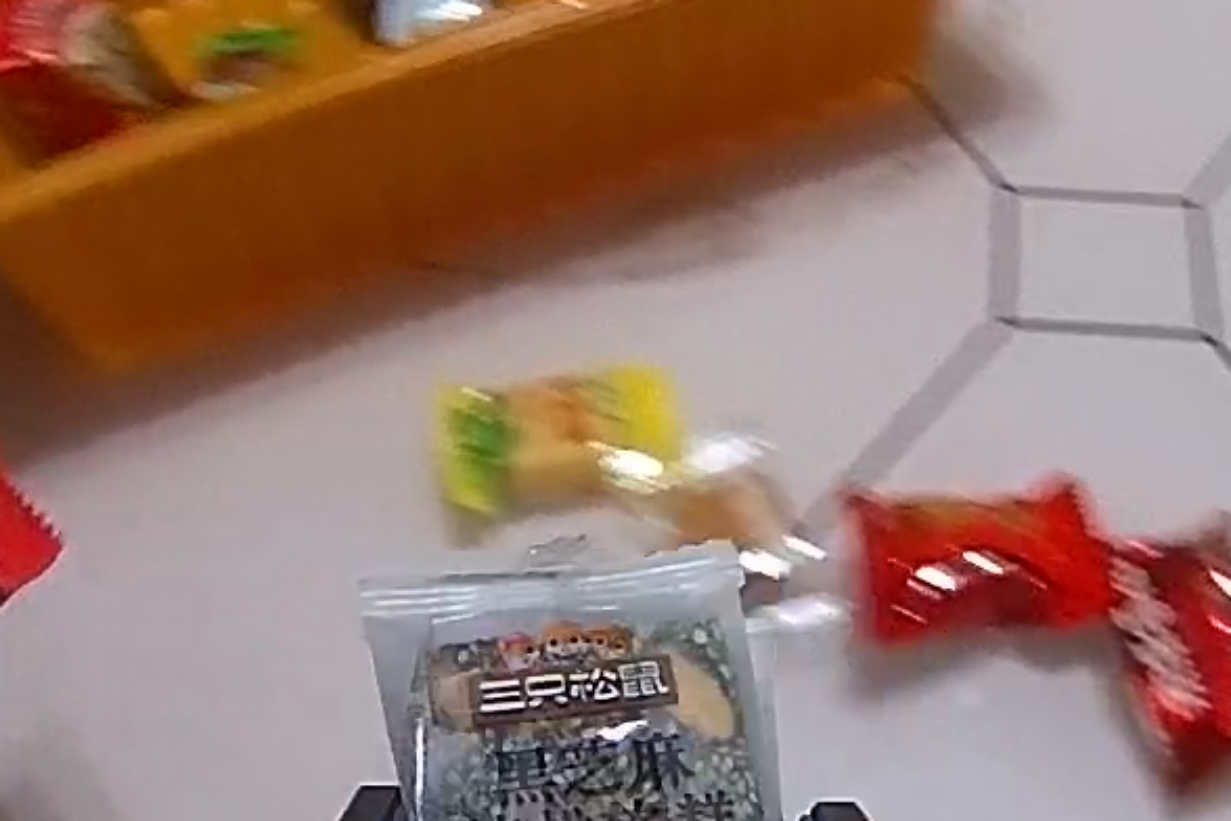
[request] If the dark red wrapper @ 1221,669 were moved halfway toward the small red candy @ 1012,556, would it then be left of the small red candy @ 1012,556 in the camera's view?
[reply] no
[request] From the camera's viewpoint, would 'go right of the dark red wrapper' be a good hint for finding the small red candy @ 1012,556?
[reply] no
